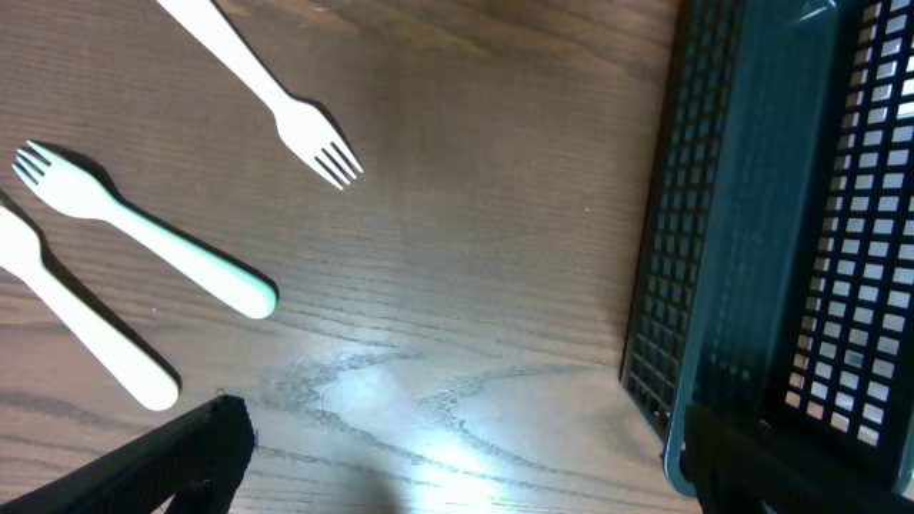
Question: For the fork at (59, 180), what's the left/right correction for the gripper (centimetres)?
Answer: left: 21.7

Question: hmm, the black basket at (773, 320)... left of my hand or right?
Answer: right

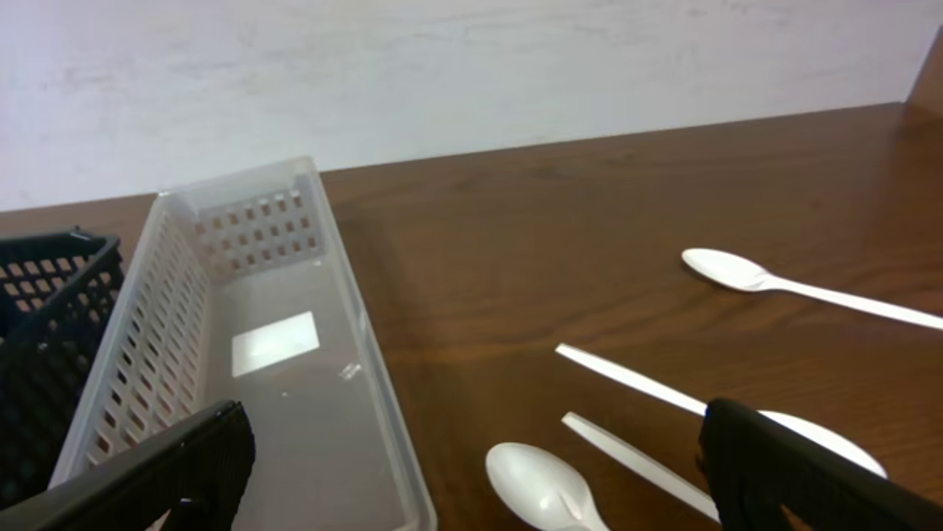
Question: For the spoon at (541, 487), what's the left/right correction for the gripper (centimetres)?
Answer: right: 3.7

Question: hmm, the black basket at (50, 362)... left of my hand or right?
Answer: left

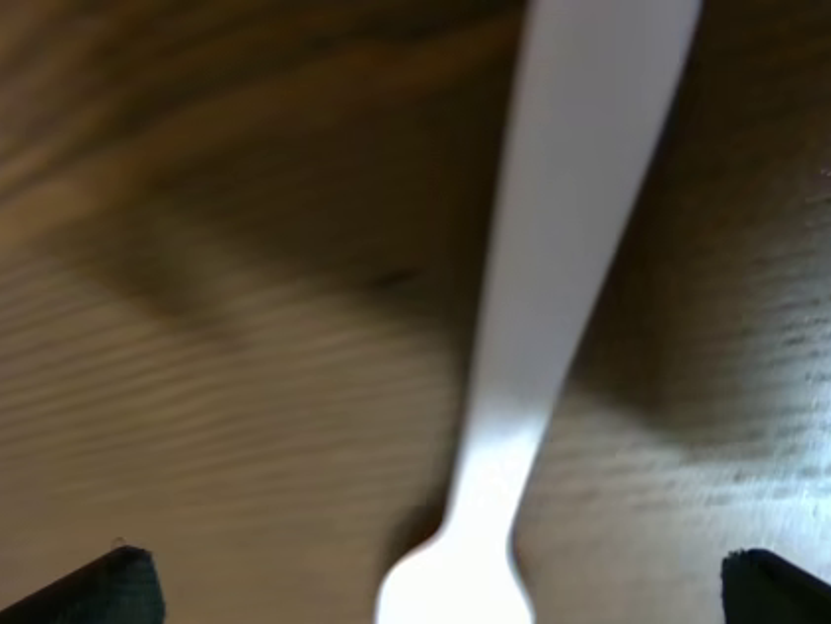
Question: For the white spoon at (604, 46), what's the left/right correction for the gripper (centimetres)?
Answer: right: 2.7

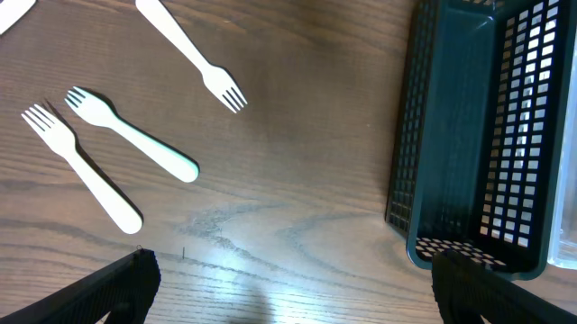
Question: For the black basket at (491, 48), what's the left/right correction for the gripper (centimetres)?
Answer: right: 23.6

